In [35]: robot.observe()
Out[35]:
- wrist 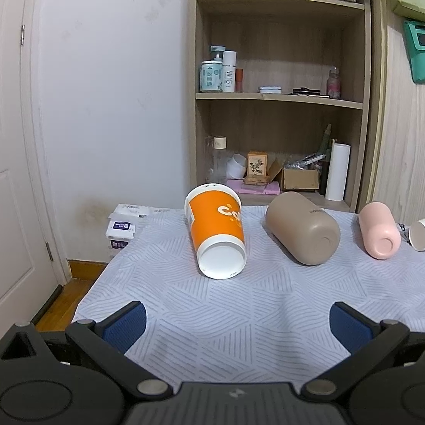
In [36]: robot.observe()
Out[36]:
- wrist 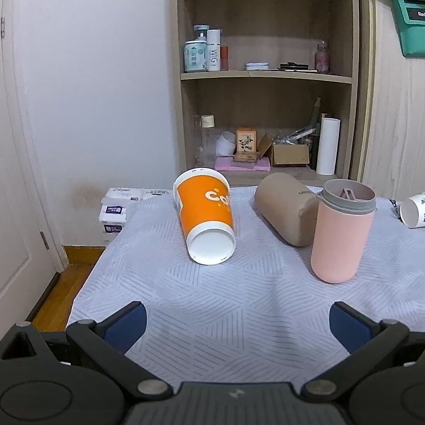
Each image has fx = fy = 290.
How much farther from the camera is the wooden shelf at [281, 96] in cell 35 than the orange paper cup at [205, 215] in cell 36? 0.338 m
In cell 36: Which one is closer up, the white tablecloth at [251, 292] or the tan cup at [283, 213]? the white tablecloth
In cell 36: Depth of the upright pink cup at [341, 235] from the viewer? approximately 0.286 m
